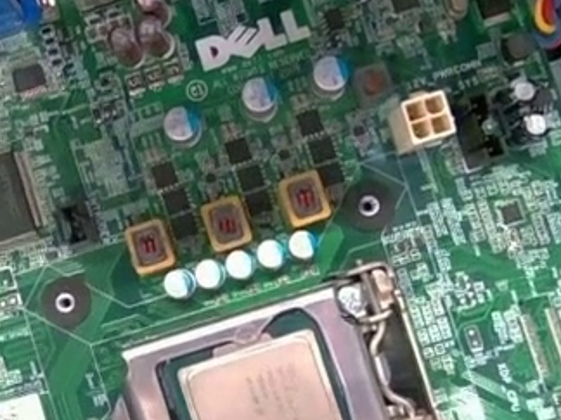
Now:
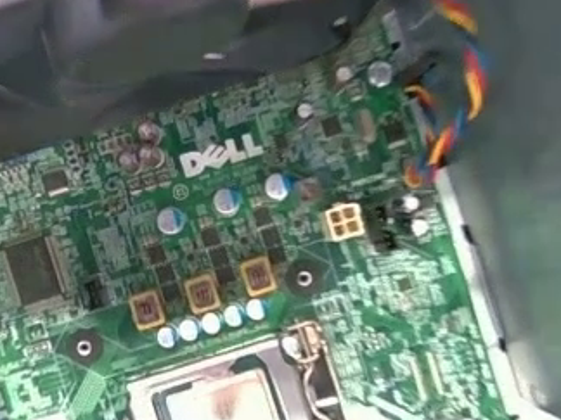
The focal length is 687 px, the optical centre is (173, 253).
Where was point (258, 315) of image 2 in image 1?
[306, 253]
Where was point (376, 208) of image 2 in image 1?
[471, 100]
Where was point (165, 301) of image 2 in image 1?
[175, 238]
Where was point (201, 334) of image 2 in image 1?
[226, 280]
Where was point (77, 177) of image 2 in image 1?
[57, 72]
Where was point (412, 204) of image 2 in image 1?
[525, 93]
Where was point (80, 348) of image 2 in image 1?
[60, 303]
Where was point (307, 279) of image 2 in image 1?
[373, 206]
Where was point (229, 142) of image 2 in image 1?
[263, 22]
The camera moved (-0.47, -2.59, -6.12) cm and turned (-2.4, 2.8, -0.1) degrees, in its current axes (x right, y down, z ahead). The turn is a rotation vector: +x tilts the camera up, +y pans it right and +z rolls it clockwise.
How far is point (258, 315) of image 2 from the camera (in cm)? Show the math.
In image 1: (306, 253)
Lens distortion: small
With the camera's turn undone = (306, 253) rotated by (2.4, -2.8, 0.1) degrees = (272, 225)
Disparity in y = 225 - 315 = -90 px
Pixels from centre = 225 - 253 = -28 px
Depth = (focal length * move down - pixels from centre * move ahead) / disparity = (687 * (-2.59) - (-28) * (-6.12)) / (-90) = (-1779.33 - 171.36) / (-90) = -1950.69 / (-90) = 21.7 cm
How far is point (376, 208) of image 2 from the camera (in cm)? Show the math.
In image 1: (471, 100)
Lens distortion: small
With the camera's turn undone = (471, 100) rotated by (2.4, -2.8, 0.1) degrees = (435, 73)
Disparity in y = 73 - 208 = -135 px
Pixels from centre = 73 - 253 = -180 px
Depth = (focal length * move down - pixels from centre * move ahead) / disparity = (687 * (-2.59) - (-180) * (-6.12)) / (-135) = (-1779.33 - 1101.6) / (-135) = -2880.93 / (-135) = 21.3 cm
